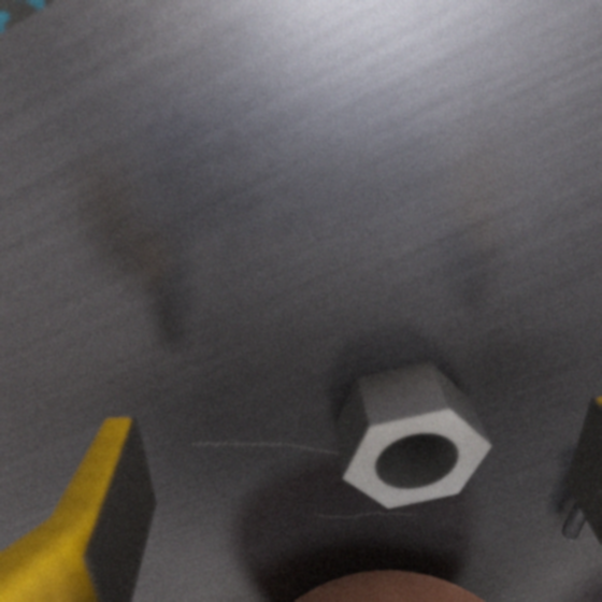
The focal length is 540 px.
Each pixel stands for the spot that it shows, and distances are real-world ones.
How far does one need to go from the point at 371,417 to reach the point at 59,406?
0.203ft

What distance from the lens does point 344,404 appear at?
0.114 m

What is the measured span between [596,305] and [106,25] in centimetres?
9.7

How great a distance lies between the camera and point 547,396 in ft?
0.386

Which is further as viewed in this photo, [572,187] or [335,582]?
[335,582]

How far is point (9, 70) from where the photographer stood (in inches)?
2.87

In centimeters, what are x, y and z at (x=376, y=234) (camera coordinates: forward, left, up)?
(9.2, -1.3, 1.1)

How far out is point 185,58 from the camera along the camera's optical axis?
0.242 feet

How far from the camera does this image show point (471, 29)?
0.246 feet

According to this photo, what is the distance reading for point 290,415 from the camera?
114 millimetres

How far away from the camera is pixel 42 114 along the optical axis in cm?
7.6

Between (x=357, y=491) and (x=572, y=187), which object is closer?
(x=572, y=187)

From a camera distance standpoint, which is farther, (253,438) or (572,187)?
(253,438)

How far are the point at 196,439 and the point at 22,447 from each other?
0.036 m

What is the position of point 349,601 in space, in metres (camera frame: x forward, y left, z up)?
(0.127, -0.012, -0.071)

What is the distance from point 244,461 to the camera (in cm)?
12.1

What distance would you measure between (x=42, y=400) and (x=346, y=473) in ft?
0.202
